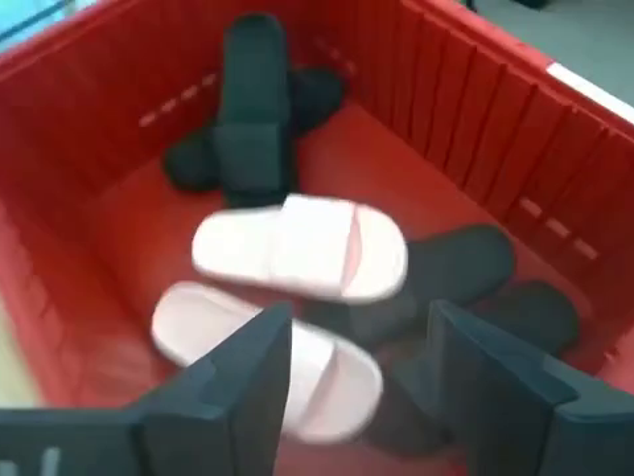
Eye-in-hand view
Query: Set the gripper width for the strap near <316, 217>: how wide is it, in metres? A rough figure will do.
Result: I'd put it at 0.07 m.
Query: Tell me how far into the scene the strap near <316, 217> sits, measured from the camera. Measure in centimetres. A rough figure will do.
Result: 43 cm.
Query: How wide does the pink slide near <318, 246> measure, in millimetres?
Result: Approximately 97 mm.
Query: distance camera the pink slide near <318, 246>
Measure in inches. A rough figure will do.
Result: 16 in or so.
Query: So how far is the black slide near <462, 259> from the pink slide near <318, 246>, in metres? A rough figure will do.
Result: They're about 0.15 m apart.
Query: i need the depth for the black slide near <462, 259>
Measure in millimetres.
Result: Approximately 447 mm.
